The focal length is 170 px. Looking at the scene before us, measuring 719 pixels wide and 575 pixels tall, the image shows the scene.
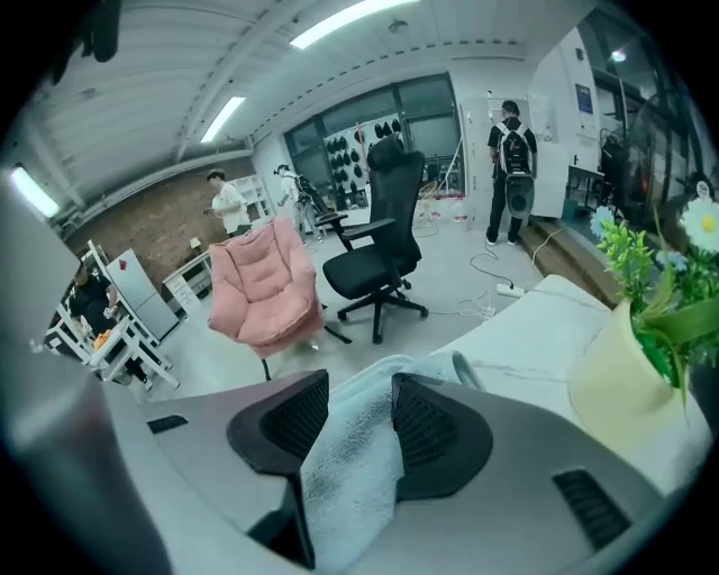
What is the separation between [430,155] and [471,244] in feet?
5.868

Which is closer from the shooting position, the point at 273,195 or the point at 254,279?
the point at 254,279

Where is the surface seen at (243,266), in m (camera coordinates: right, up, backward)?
(-0.818, 0.169, -1.037)

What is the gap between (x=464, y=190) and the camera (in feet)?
7.667

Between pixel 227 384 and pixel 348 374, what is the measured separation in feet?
3.227

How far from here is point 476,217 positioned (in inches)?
79.09

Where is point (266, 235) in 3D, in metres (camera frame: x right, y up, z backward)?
(-0.669, 0.397, -1.086)

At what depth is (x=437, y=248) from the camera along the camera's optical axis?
189.1cm

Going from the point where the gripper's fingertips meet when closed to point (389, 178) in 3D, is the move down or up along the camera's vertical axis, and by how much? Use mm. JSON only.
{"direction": "up", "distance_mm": 728}

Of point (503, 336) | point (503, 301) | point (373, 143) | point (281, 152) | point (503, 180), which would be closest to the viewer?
point (503, 336)

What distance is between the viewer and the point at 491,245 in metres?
1.677

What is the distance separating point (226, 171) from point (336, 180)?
2.514 m

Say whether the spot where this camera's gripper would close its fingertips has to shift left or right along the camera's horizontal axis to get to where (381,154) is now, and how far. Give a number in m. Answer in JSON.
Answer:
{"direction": "right", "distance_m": 0.125}

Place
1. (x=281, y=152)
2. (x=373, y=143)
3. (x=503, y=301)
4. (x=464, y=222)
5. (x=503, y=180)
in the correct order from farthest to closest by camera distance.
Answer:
(x=281, y=152) > (x=373, y=143) > (x=464, y=222) > (x=503, y=180) > (x=503, y=301)

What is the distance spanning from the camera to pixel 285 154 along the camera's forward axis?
3.025 metres

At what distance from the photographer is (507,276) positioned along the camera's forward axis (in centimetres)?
121.7

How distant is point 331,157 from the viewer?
294.2 cm

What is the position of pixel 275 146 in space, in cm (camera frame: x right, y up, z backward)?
(-187.1, 318.6, -282.8)

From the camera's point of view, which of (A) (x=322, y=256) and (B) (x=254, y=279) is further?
(A) (x=322, y=256)

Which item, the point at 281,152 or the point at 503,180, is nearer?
the point at 503,180

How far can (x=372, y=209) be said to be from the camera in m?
1.113

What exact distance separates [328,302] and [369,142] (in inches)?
119.95

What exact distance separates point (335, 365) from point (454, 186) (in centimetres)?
313.0

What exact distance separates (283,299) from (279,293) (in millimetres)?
95

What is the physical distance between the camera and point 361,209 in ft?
10.275

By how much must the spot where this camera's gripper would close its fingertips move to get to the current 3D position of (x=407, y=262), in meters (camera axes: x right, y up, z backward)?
(0.263, 0.211, -0.800)

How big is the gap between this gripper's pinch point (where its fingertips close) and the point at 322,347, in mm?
1120
